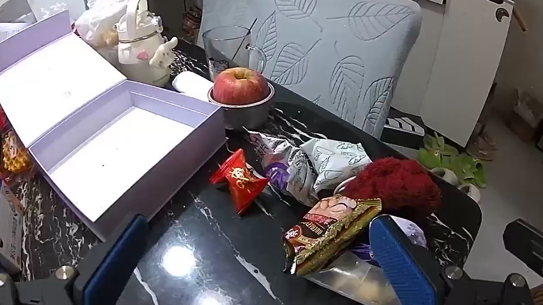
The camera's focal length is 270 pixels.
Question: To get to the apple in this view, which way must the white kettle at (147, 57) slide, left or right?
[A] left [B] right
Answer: B

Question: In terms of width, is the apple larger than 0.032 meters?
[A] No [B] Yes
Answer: B

